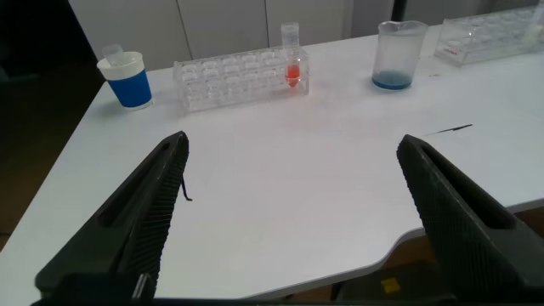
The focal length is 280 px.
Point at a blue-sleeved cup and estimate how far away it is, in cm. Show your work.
Location: (125, 76)
Opposite edges: (120, 65), (135, 109)
Size in pixels = √((135 − 120)² + (109 − 65)²) = 46 px
Actual size ≈ 8.6 cm
Depth = focal length × actual size ÷ size in pixels = 280 × 8.6 ÷ 46 = 52.3 cm
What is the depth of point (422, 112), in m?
0.45
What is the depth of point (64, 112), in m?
2.13
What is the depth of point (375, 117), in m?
0.45
